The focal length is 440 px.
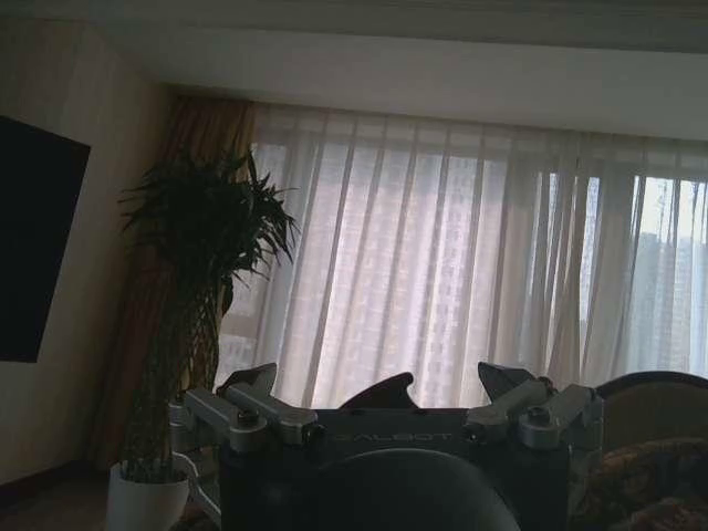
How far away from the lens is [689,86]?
5.787 ft

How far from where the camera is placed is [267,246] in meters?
2.414

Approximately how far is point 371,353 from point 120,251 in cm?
151.9

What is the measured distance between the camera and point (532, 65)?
1.790 metres

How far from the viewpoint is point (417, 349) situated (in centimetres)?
239.4

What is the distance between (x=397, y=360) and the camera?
2.398 m

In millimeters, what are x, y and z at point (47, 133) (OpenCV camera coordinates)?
(-1226, -547, 1707)

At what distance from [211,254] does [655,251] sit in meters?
2.278

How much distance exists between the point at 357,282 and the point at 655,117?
65.88 inches

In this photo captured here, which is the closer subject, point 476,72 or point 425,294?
point 476,72

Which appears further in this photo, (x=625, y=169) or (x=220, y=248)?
(x=625, y=169)

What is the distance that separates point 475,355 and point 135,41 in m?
2.319

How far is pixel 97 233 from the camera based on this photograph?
225.3cm

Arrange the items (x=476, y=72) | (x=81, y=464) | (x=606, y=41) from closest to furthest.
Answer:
1. (x=606, y=41)
2. (x=476, y=72)
3. (x=81, y=464)

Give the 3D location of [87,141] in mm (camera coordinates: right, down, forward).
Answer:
(-1297, -629, 2082)

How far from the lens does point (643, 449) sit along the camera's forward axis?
4.757ft

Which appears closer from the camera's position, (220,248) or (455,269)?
(220,248)

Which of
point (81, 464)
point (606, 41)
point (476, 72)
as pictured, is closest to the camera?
point (606, 41)

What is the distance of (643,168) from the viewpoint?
241.3cm

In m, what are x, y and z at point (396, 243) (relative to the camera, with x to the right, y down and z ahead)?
(0.228, -0.157, 2.501)

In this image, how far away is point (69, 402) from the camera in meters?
2.246

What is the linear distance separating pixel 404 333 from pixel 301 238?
0.817 meters

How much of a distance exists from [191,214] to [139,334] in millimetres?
1040
